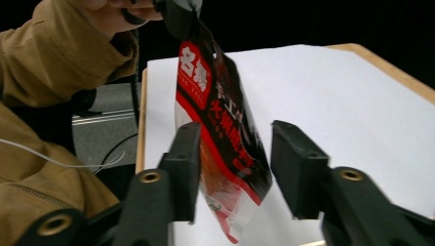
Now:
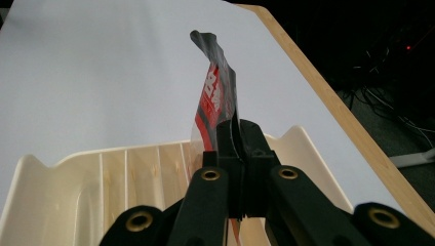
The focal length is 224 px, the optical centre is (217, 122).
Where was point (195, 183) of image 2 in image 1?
on the gripper
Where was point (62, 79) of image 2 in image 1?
hidden
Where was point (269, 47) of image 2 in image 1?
[390, 88]
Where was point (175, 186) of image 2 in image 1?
out of view
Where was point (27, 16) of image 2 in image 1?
[161, 94]
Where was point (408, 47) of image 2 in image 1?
out of view
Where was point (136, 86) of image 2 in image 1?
hidden
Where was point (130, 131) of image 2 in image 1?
hidden
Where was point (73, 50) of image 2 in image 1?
hidden
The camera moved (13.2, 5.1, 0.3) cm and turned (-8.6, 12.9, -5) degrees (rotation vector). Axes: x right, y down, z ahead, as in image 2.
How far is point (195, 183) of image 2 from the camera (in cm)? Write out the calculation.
Match in image 1: it moves with the camera, so can't triangulate
Estimated depth ~ 6.6 cm
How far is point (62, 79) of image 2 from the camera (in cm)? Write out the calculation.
Match in image 1: hidden, so can't triangulate
Estimated depth ~ 31.3 cm
